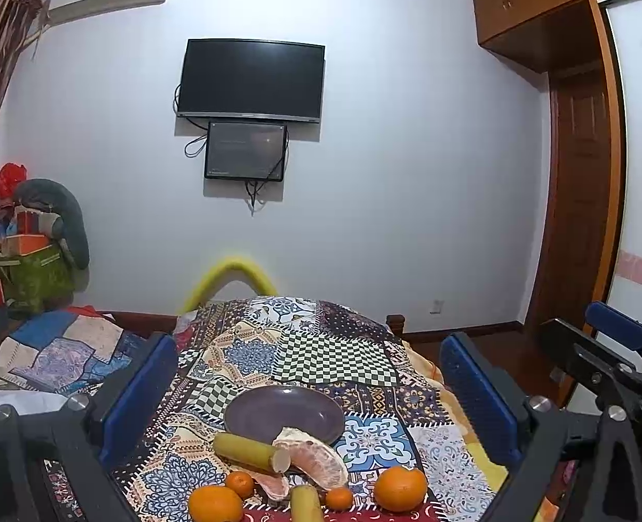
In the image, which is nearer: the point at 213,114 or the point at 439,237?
the point at 213,114

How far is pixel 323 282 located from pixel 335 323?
2.949 feet

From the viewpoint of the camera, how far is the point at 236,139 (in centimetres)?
142.1

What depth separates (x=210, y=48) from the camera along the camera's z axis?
127.1cm

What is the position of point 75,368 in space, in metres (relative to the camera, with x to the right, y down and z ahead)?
(-0.728, 0.336, 0.708)

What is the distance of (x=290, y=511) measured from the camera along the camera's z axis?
29.5 centimetres

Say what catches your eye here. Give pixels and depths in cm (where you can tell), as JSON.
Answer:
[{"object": "green bin", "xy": [29, 268]}, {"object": "TV", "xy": [251, 80], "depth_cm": 135.8}, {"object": "patchwork cloth", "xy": [335, 356], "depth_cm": 72.0}, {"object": "empty purple plate", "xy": [284, 411], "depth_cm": 50.8}]

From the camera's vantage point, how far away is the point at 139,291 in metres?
1.568

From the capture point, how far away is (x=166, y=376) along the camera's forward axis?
3.93 inches

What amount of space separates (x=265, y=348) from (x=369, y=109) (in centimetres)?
139.3

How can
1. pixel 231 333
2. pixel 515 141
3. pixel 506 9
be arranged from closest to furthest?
pixel 231 333, pixel 506 9, pixel 515 141

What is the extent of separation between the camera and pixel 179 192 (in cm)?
149.6

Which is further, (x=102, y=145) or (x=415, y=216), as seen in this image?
(x=415, y=216)

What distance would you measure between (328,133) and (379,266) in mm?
796

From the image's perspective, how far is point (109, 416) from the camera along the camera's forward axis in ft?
0.209

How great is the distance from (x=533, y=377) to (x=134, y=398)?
2.123 metres

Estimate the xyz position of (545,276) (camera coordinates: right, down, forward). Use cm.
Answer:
(163.4, 13.3, 190.7)

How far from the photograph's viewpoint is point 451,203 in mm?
1805
